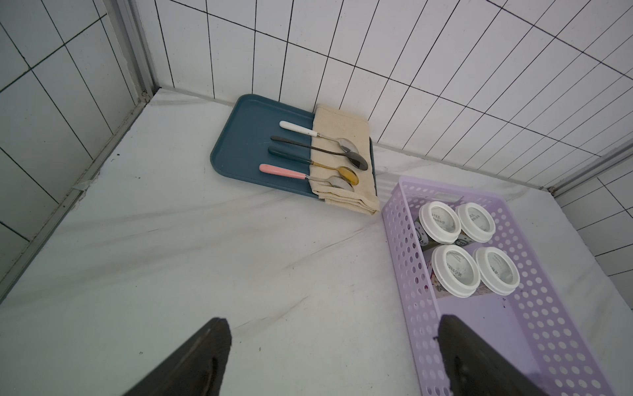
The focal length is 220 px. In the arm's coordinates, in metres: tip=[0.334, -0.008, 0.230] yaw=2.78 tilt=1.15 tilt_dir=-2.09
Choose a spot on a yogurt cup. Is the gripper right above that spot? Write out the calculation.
Yogurt cup: pixel (478, 224)
Where the gripper would land: (264, 360)
Error right in the image ~ 0.336 m
Error up in the image ~ 0.188 m
Image right, in the arm's axes = (cos(yaw), sin(yaw)) = (cos(2.78), sin(2.78)) = (-0.935, 0.354)
Image up, in the arm's axes = (-sin(yaw), cos(yaw)) = (-0.354, -0.935)
Move = error right * image right + error up * image up = 0.336 * (-0.935, 0.354) + 0.188 * (-0.354, -0.935) = (-0.381, -0.057) m
Target = tip + move = (0.334, -0.008) + (-0.381, -0.057) = (-0.047, -0.065) m
Distance to move = sqrt((-0.381)**2 + (-0.057)**2) = 0.385 m
Lined up (within 0.02 m)? 0.385 >= 0.02, so no
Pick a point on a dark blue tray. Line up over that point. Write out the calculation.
Dark blue tray: pixel (240, 150)
Where the gripper would land: (264, 360)
Error right in the image ~ -0.092 m
Error up in the image ~ 0.299 m
Image right, in the arm's axes = (cos(yaw), sin(yaw)) = (cos(2.78), sin(2.78)) = (-0.935, 0.354)
Image up, in the arm's axes = (-sin(yaw), cos(yaw)) = (-0.354, -0.935)
Move = error right * image right + error up * image up = -0.092 * (-0.935, 0.354) + 0.299 * (-0.354, -0.935) = (-0.020, -0.312) m
Target = tip + move = (0.334, -0.008) + (-0.020, -0.312) = (0.314, -0.320) m
Distance to move = sqrt((-0.020)**2 + (-0.312)**2) = 0.313 m
Lined up before the move (within 0.02 m)? 0.313 >= 0.02, so no
